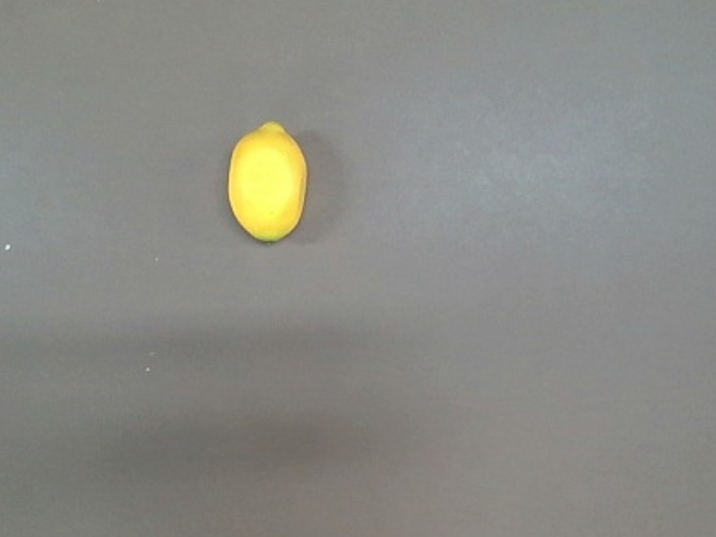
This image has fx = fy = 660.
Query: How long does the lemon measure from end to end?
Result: 8.9 centimetres
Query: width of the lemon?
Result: 5.7 centimetres
